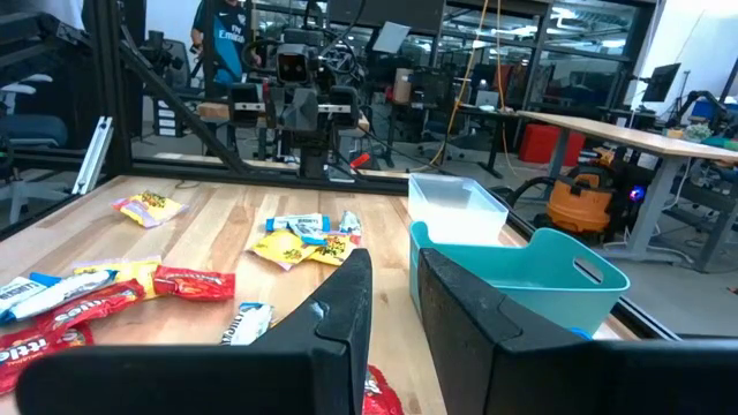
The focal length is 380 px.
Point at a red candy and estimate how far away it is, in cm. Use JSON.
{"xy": [203, 286], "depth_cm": 37.9}
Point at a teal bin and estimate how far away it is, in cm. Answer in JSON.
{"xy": [551, 274], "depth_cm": 46.1}
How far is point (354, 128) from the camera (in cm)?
56.2
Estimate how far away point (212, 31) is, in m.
1.93
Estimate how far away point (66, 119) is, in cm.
215.6
